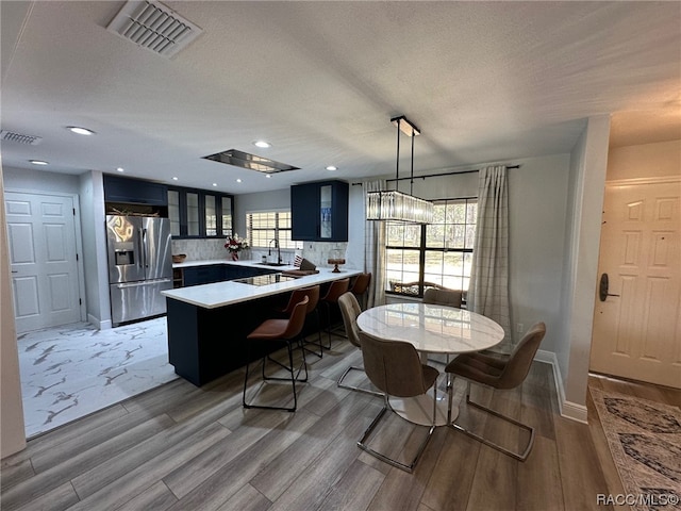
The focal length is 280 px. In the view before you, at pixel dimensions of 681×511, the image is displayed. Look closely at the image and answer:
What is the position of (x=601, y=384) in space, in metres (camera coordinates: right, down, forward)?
(2.62, 1.30, 2.81)

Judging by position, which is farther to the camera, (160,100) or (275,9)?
(160,100)

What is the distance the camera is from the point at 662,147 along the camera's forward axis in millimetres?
2643

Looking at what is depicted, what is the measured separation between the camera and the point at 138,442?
1974 mm

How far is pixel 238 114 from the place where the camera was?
2086 millimetres

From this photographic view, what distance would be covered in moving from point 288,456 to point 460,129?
2.82 meters

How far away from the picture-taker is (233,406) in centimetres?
240

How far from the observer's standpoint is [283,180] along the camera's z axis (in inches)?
187

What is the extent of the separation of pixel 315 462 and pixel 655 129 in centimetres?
372

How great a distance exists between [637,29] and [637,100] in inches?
37.6

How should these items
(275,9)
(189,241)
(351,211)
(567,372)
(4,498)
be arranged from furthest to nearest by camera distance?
(189,241), (351,211), (567,372), (4,498), (275,9)

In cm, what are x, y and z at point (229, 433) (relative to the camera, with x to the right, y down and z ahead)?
(-82, 132, 207)

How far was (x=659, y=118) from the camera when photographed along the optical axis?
213 cm

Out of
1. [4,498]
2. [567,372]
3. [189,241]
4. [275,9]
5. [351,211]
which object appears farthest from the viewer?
[189,241]

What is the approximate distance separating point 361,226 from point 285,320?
227 cm

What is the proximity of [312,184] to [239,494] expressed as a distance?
13.3 feet

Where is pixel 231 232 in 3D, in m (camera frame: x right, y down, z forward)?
(-2.53, -0.53, 6.48)

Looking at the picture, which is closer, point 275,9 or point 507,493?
point 275,9

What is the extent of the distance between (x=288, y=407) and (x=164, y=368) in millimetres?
1575

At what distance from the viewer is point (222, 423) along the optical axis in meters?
2.19

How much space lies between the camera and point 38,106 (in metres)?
1.93

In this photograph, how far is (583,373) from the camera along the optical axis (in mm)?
2250

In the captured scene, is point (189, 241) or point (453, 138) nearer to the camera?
point (453, 138)
